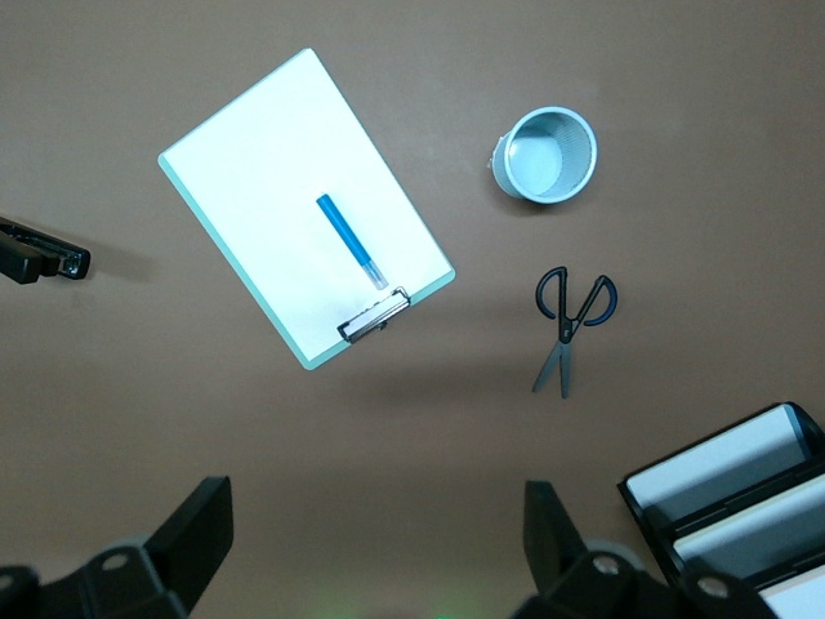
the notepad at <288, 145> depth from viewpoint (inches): 22.6
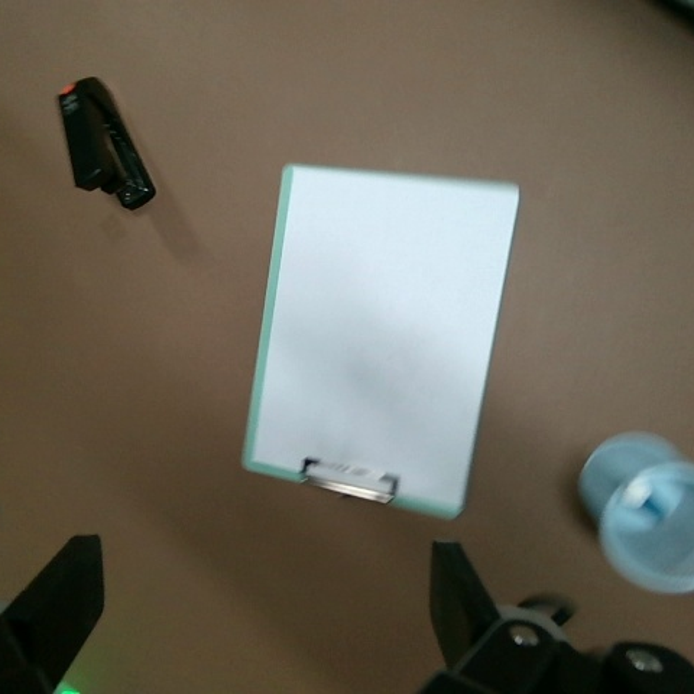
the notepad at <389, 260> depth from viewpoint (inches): 20.8
